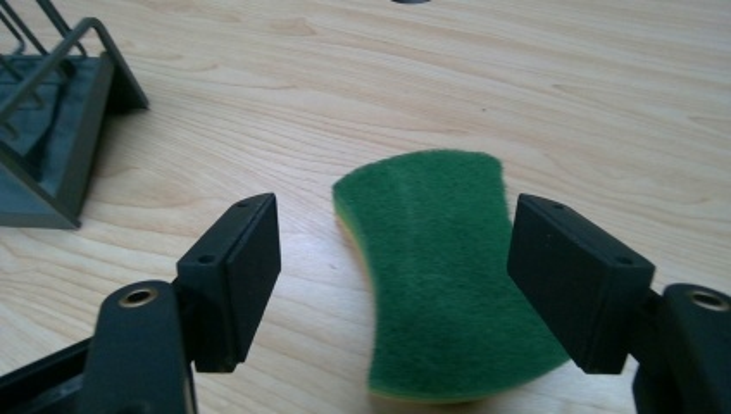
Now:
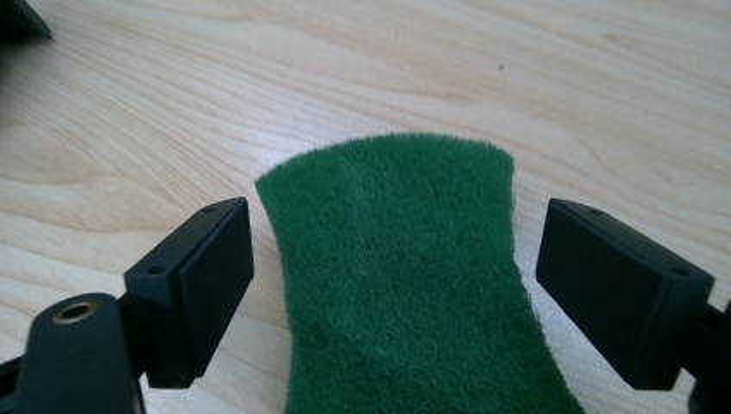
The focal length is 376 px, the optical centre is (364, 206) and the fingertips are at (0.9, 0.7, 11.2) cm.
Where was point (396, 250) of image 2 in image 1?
[434, 219]
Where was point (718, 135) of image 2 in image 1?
[638, 145]
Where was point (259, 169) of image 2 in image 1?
[320, 187]
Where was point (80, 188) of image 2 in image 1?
[187, 209]
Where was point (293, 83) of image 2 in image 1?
[336, 129]
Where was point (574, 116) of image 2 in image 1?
[539, 139]
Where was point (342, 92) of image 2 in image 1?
[372, 133]
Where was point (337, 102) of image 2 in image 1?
[369, 140]
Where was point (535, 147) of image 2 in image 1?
[514, 161]
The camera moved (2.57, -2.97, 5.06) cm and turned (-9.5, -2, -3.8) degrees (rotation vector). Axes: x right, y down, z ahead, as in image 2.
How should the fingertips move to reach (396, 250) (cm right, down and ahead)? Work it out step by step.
In image 1: (434, 219)
Lens distortion: small
With the camera's turn undone = (434, 219) rotated by (9.5, 2, 3.8) degrees = (449, 161)
Parallax in y = 161 − 250 = -89 px
Pixels from centre = 161 − 206 = -45 px
Depth = (focal length × move down − pixels from centre × move ahead) ÷ parallax = (376 × (-2.97) − (-45) × 5.06) ÷ (-89) = (-1116.72 − (-227.7)) ÷ (-89) = -889.02 ÷ (-89) = 10.0 cm
Right of the camera = (x − centre x) × depth ÷ focal length = (396 − 364) × 10.0 ÷ 376 = 0.9 cm
Down from the camera = (y − centre y) × depth ÷ focal length = (250 − 206) × 10.0 ÷ 376 = 1.2 cm
Offset = (right, down, depth) − fingertips = (0.9, 1.2, 10.0) − (0.9, 0.7, 11.2) = (0.0, 0.5, -1.2) cm
Between the fingers? yes
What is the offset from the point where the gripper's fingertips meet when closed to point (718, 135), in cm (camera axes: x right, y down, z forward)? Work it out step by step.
In image 1: (638, 145)
Lens distortion: small
With the camera's turn undone = (638, 145) rotated by (9.5, 2, 3.8) degrees = (676, 96)
Parallax in x = 676 − 718 = -42 px
Pixels from centre = 676 − 364 = 312 px
Depth = (focal length × move right − pixels from centre × move ahead) ÷ parallax = (376 × 2.57 − 312 × 5.06) ÷ (-42) = (966.32 − 1578.72) ÷ (-42) = -612.4 ÷ (-42) = 14.6 cm
Right of the camera = (x − centre x) × depth ÷ focal length = (718 − 364) × 14.6 ÷ 376 = 13.7 cm
Down from the camera = (y − centre y) × depth ÷ focal length = (135 − 206) × 14.6 ÷ 376 = -2.8 cm
Offset = (right, down, depth) − fingertips = (13.7, -2.8, 14.6) − (0.9, 0.7, 11.2) = (12.8, -3.5, 3.4) cm
Between the fingers? no
